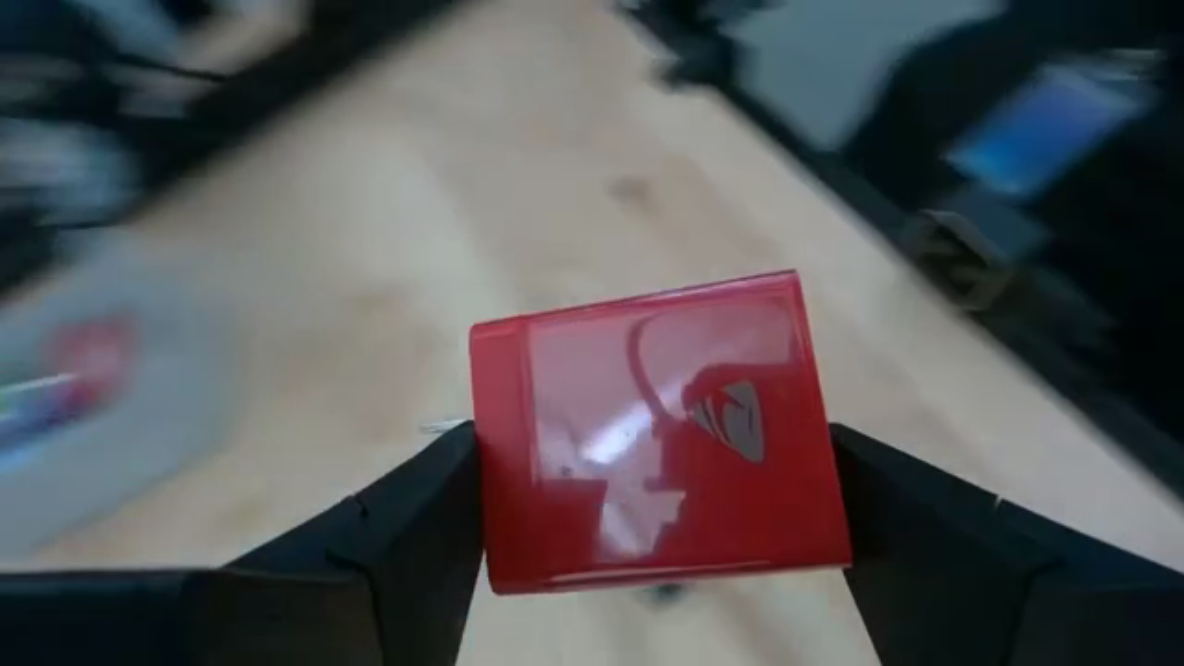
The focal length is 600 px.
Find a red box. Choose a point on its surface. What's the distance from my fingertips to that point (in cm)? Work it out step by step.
Where the fingertips would meet: at (652, 443), depth ≈ 11.0 cm
Red box: at (659, 478), depth ≈ 9.1 cm
Ahead = object depth - fingertip depth = 9.1 - 11.0 = -1.9 cm
Right of the fingertips ≈ -0.1 cm
Down from the fingertips ≈ 0.2 cm
Distance = sqrt(ahead^2 + right^2 + down^2) = sqrt((-1.9)^2 + (-0.1)^2 + 0.2^2) = 1.9 cm
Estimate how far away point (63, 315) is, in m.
0.38
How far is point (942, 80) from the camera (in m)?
0.37
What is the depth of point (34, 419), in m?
0.37
